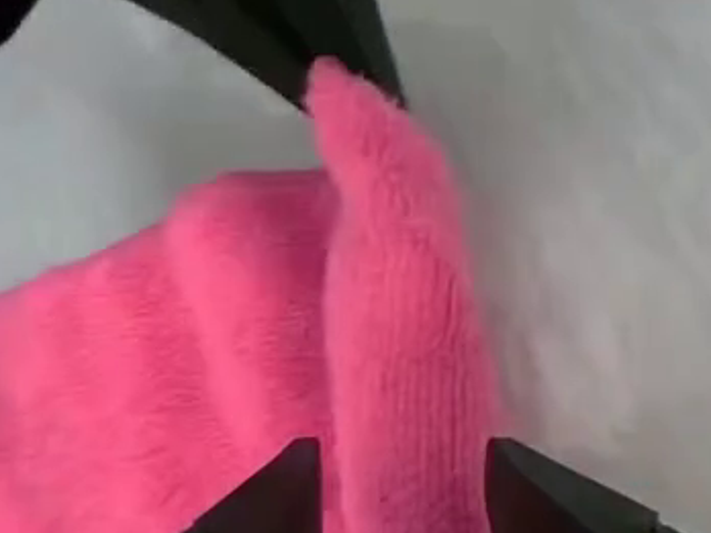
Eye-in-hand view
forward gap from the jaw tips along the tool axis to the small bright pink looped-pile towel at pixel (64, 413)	7.1cm
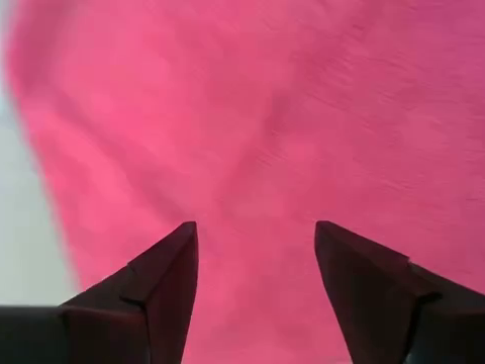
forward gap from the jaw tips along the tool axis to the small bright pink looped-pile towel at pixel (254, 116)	8.2cm
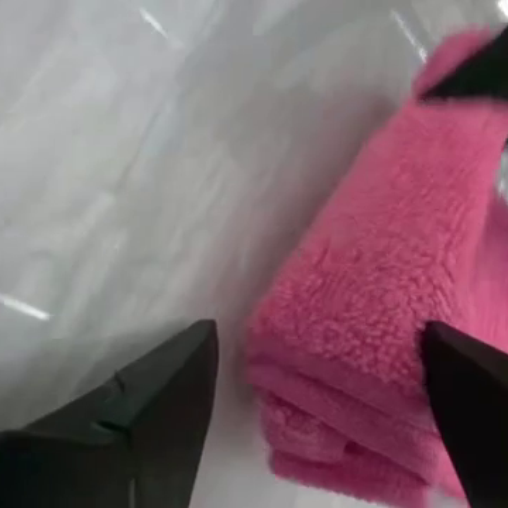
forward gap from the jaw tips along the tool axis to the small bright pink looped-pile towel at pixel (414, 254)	1.1cm
